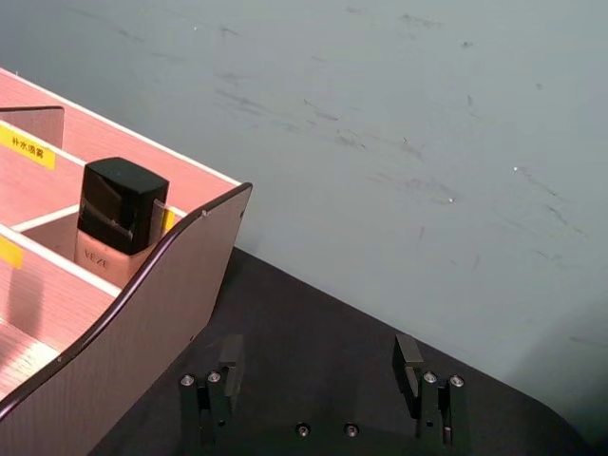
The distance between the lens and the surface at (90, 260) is 0.212m.
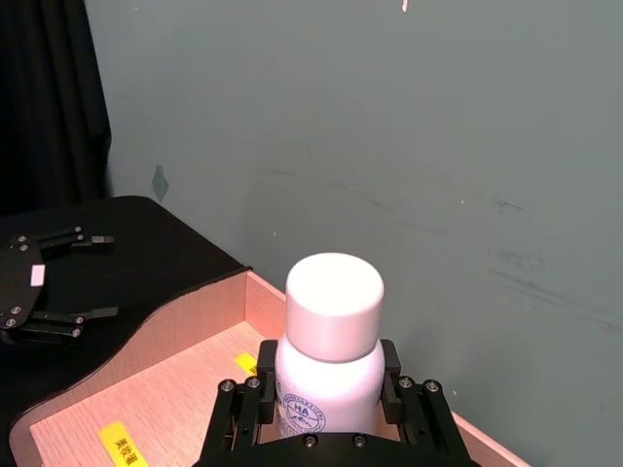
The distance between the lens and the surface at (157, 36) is 0.623m.
